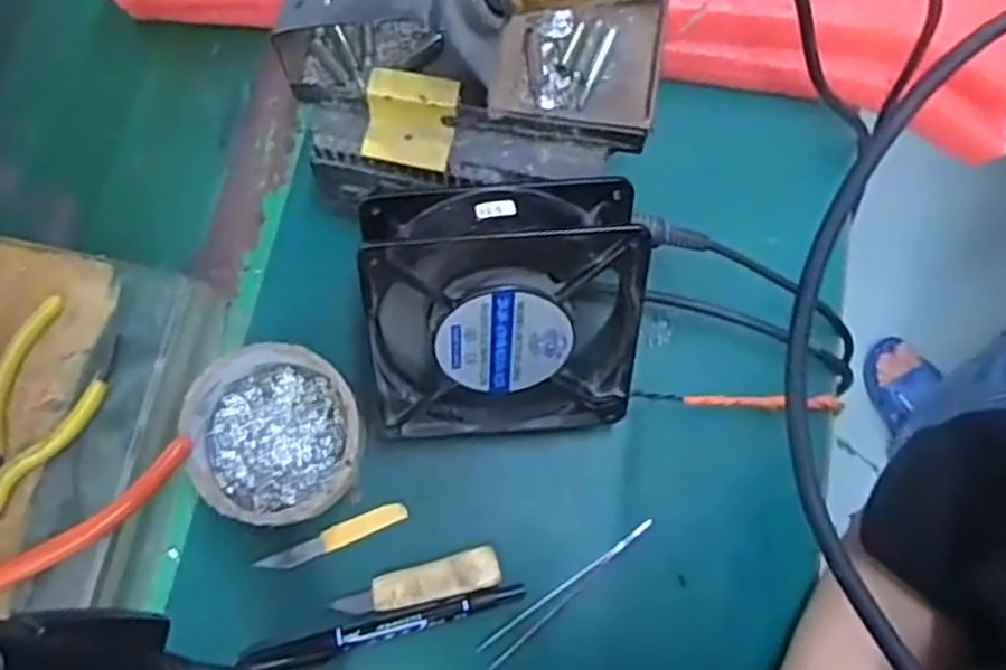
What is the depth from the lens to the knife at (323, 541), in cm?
40.9
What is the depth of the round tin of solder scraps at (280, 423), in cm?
39.7
